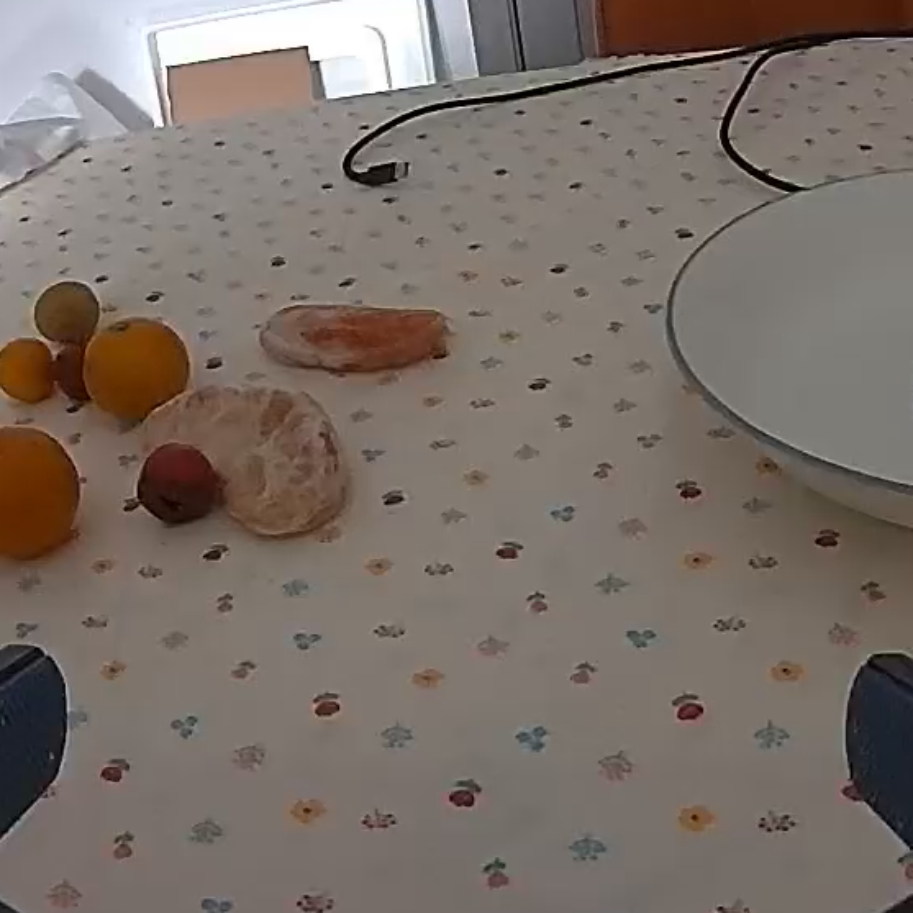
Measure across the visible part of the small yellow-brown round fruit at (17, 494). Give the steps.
True size ≈ 4.3 cm
Endpoints: (8, 427), (27, 560)
Size in pixels = √((27 − 8)² + (560 − 427)²) = 134 px
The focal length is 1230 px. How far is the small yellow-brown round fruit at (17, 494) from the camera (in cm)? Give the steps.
Depth = focal length × true size / size in pixels = 1230 × 4.3 / 134 = 39.5 cm
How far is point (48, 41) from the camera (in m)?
1.971
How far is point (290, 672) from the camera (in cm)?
31.9
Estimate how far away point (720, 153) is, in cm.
57.8
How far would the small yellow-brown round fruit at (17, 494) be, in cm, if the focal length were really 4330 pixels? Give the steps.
Depth = focal length × true size / size in pixels = 4330 × 4.3 / 134 = 138.9 cm
